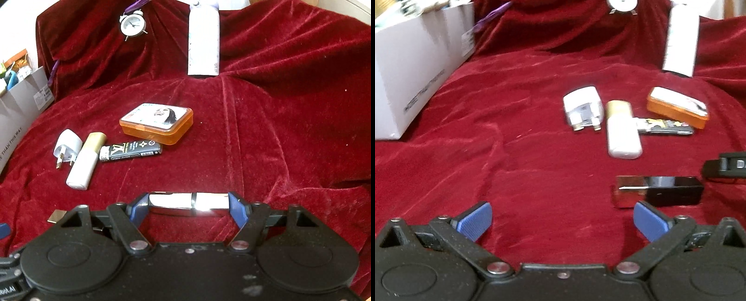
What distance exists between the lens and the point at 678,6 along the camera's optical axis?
1.090 feet

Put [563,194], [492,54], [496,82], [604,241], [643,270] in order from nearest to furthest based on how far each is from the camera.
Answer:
1. [643,270]
2. [604,241]
3. [563,194]
4. [496,82]
5. [492,54]

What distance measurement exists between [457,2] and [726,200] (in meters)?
0.458

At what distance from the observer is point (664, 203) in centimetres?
16.6

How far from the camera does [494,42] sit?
1.291ft

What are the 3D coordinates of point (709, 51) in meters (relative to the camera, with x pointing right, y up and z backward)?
(0.314, 0.210, -0.353)

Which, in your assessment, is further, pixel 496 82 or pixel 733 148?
pixel 496 82

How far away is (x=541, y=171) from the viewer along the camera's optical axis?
19.1cm

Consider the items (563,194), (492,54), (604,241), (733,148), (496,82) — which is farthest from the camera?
(492,54)

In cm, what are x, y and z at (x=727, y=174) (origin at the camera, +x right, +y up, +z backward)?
(12.4, -1.8, -13.0)

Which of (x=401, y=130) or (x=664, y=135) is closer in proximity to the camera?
(x=401, y=130)

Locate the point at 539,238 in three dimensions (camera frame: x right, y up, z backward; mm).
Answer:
(-14, -61, -144)

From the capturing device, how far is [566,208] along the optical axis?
16.6 cm

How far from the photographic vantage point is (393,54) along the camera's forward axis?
0.155m

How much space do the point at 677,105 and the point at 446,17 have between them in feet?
1.120

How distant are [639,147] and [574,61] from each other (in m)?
0.221

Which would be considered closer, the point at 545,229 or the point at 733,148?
the point at 545,229

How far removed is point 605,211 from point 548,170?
62mm

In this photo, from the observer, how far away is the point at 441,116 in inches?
9.40

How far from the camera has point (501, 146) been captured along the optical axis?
20.6 centimetres

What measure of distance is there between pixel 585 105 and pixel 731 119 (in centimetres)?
24.6

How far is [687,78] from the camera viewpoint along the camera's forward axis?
0.361 m

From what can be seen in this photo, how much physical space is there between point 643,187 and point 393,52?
0.260 meters
